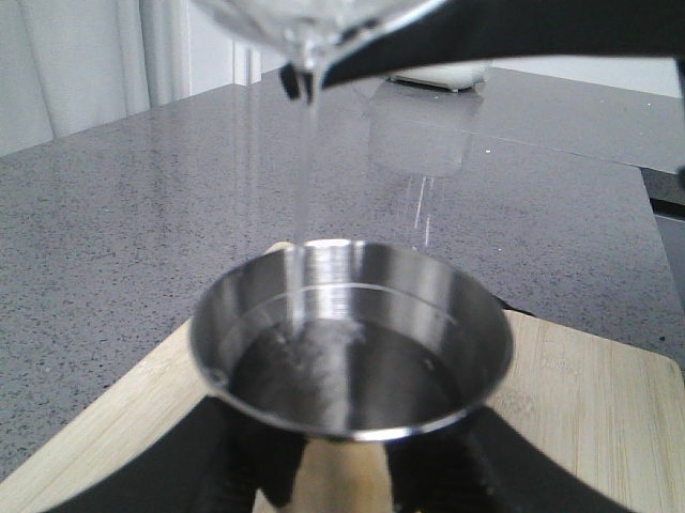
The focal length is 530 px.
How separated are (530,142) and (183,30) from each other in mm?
521

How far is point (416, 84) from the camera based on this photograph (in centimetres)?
102.3

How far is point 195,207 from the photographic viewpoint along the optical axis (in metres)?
0.481

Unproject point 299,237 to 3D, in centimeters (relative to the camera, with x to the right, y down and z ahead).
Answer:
(-3.7, 0.2, 44.7)

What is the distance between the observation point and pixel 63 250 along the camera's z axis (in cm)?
39.8

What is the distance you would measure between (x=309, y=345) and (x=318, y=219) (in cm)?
38.5

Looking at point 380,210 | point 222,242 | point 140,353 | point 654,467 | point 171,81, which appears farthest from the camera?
point 171,81

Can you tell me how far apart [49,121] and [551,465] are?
0.651 meters

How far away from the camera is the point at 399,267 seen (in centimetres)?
10.9

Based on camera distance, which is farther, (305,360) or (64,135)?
(64,135)

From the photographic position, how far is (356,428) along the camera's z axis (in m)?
0.107

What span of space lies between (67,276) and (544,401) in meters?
0.317

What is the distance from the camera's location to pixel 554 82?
118.2cm

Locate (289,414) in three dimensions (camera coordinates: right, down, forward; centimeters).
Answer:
(-1.1, 3.5, 10.4)

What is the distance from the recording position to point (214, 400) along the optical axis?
0.082 metres

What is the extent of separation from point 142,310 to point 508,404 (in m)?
0.231

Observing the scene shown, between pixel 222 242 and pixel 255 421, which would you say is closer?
pixel 255 421

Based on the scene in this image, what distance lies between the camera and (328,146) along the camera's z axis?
0.663 m

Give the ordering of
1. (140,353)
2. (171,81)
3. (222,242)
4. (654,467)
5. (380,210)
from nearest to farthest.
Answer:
1. (654,467)
2. (140,353)
3. (222,242)
4. (380,210)
5. (171,81)

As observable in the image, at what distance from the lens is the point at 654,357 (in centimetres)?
32.8

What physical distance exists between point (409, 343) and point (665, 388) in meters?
0.274

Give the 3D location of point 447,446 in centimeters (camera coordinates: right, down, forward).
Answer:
(1.4, 2.9, 7.3)

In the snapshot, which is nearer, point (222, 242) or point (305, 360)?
point (305, 360)
